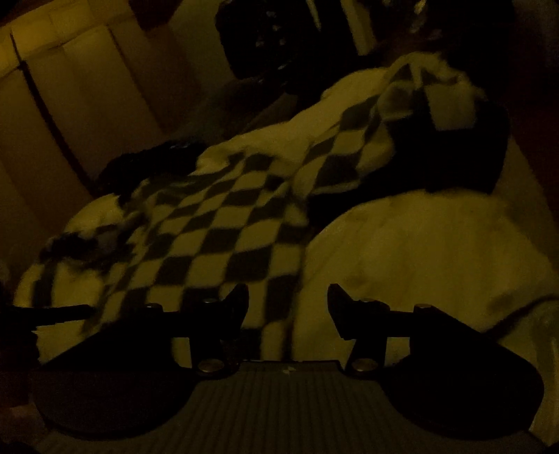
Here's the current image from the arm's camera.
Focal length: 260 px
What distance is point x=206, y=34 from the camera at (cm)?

203.6 cm.

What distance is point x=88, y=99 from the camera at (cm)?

124.8 cm.

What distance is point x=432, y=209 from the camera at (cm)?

21.5 cm.

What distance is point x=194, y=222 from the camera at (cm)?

37.7 cm.

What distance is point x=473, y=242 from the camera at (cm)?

16.7 cm.

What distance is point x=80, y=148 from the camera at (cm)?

125.9 cm.

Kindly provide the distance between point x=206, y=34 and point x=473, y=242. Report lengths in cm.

The distance is about 290.7 cm.

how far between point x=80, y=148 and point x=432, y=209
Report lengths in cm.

187.5 cm or so.

